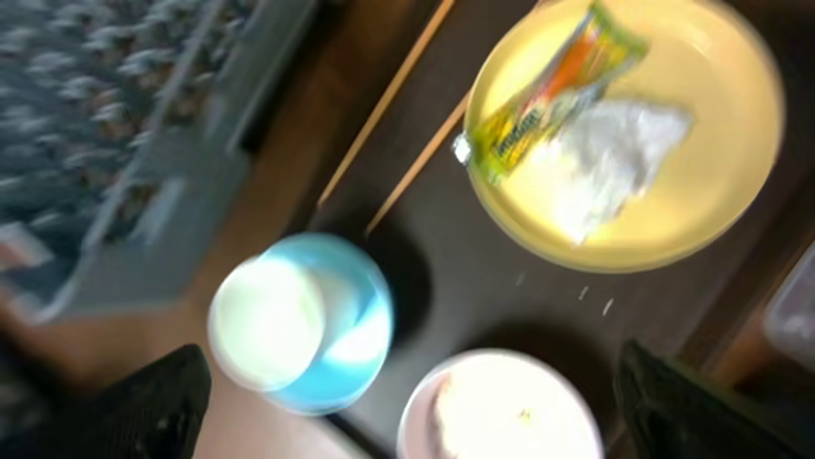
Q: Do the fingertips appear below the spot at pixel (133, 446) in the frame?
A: No.
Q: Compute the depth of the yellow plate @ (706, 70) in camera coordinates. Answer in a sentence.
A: The yellow plate sits 10.2 in from the camera.
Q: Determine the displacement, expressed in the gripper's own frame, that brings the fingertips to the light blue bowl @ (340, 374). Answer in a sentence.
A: Using the gripper's own axes, the move from the fingertips to the light blue bowl @ (340, 374) is 1.9 in to the left, 6.3 in down and 6.6 in forward.
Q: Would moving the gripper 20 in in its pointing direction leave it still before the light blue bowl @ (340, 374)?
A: no
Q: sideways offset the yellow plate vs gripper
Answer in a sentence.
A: Taken left-right from the claw, the yellow plate is located 7.5 in to the right.
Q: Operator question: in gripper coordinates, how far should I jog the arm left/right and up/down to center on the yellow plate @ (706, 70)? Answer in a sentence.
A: In the gripper's own frame, pointing the fingers straight at the yellow plate @ (706, 70) calls for a shift of 7.5 in to the right and 2.1 in up.
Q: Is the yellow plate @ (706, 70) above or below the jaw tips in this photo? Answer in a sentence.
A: The yellow plate @ (706, 70) appears above the jaw tips in the photo.
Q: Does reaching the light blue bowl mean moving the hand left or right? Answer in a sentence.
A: The side of the gripper that the light blue bowl is on is the left.
